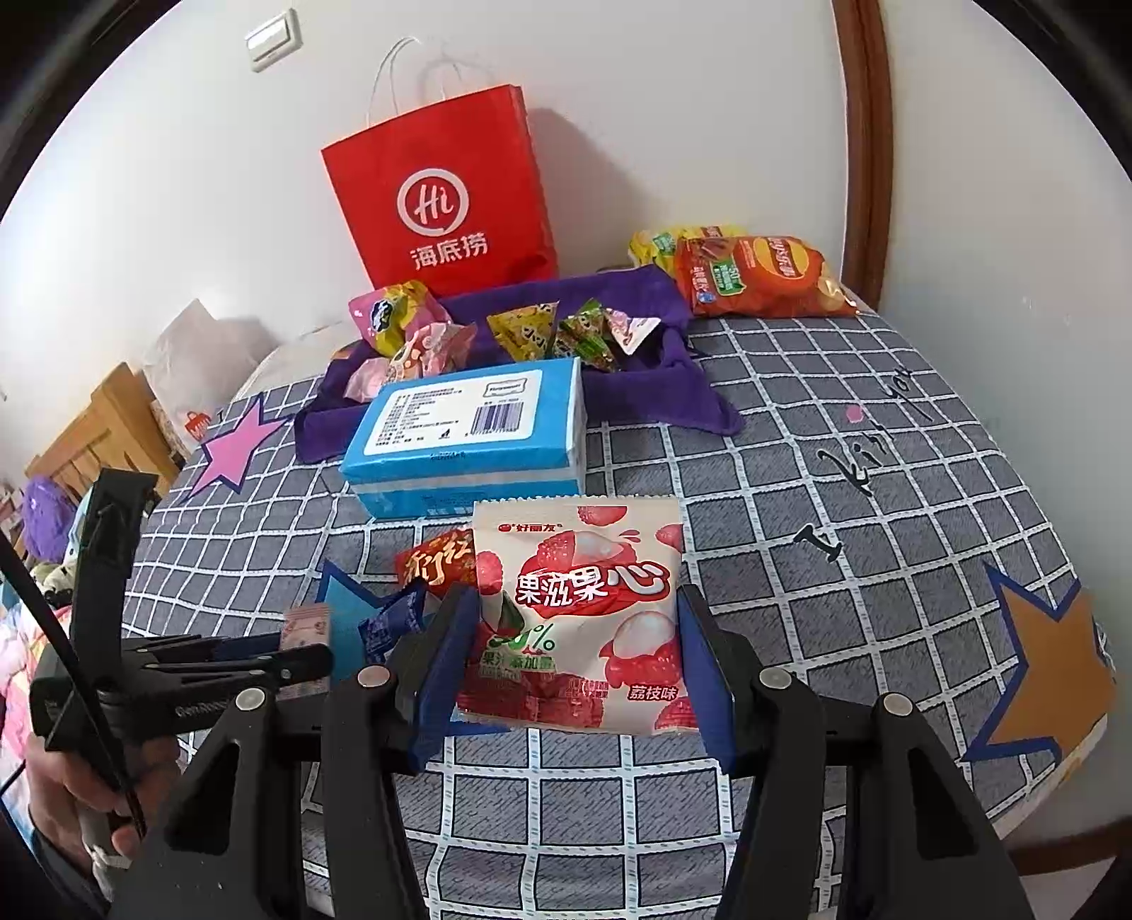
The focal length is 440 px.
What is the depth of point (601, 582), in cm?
11.1
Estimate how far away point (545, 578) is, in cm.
11.3
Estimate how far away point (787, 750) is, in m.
0.055
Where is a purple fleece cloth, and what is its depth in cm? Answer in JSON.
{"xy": [662, 384], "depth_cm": 29.9}
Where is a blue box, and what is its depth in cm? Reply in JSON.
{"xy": [438, 445], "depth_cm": 24.8}
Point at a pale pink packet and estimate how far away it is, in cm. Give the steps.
Pixel: (575, 647)
Endpoints: (482, 614), (676, 615)
Apparent size = √((676 - 482)² + (615 - 614)²) = 194 px
Real size ≈ 5.1 cm
Distance from the camera = focal length · real size / apparent size = 440 · 5.1 / 194 = 11.6 cm
